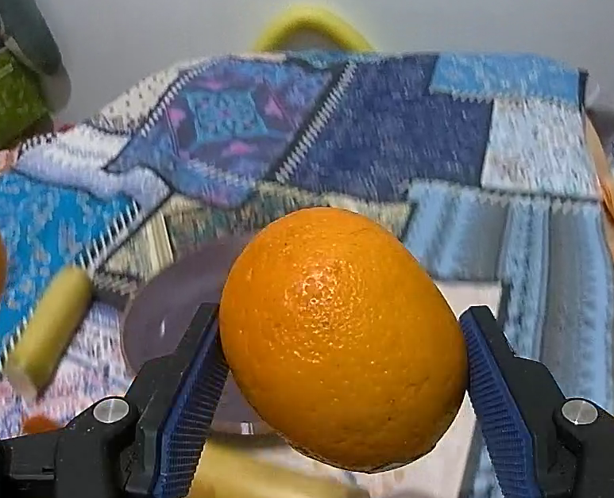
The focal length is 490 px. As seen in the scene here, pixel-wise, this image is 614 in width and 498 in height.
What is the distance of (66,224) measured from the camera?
449 millimetres

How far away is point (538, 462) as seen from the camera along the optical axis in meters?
0.07

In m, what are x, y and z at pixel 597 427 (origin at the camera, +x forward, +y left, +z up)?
(0.067, -0.047, -0.031)

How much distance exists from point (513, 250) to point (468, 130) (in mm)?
189

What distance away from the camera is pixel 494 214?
0.42 metres

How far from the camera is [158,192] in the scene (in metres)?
0.48

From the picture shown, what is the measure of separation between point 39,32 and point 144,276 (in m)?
1.40

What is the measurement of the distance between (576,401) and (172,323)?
1.001 ft

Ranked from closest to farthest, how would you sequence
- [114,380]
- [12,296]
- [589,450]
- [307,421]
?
[589,450]
[307,421]
[114,380]
[12,296]

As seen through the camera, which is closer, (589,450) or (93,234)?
(589,450)

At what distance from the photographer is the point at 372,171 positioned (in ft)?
1.62

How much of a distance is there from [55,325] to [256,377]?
29.8 cm

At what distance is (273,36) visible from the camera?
1.29 m

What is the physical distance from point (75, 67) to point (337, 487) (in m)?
1.67

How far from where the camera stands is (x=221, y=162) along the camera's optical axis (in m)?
0.53

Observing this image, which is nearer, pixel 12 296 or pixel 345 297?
pixel 345 297

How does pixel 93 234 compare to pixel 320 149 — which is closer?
pixel 93 234

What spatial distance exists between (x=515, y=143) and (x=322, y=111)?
237mm

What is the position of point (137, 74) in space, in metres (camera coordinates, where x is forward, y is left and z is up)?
(1.468, 0.561, 0.557)

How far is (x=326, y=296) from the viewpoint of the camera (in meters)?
0.10

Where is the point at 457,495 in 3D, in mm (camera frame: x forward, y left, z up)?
(233, -78, -135)

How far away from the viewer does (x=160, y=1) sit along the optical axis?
4.273 ft

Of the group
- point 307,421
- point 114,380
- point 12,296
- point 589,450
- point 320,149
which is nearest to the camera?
point 589,450
